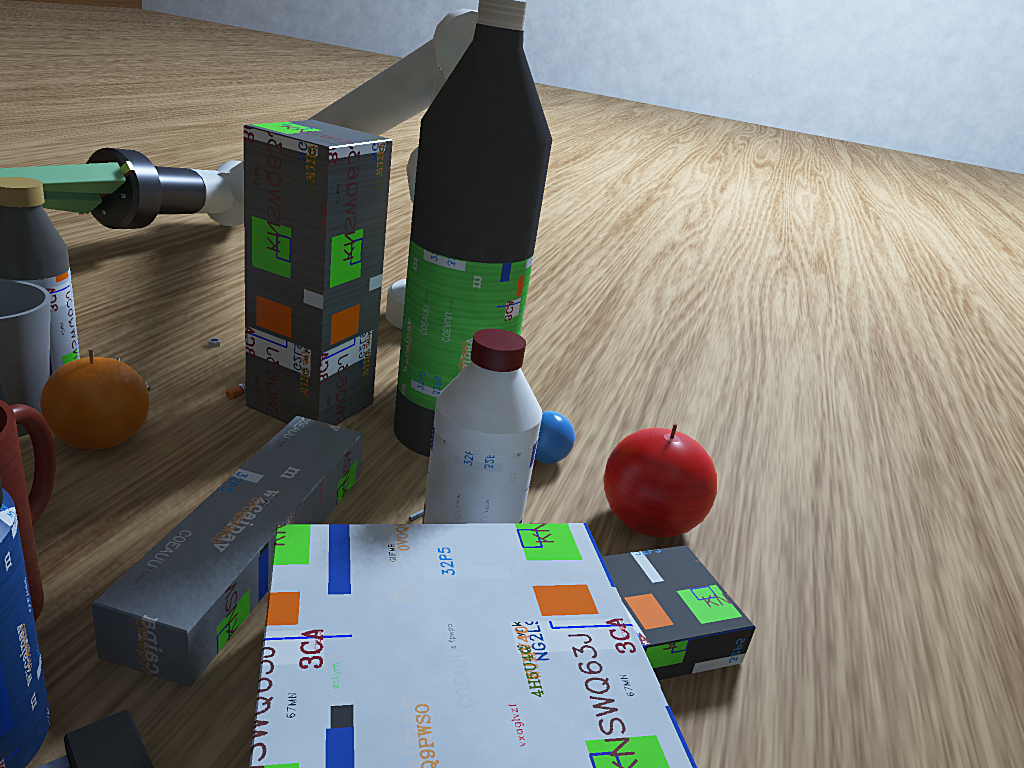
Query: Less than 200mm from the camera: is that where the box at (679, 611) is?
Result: nope
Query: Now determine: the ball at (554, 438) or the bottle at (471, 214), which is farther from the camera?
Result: the ball
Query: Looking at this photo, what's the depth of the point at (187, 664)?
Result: approximately 356mm
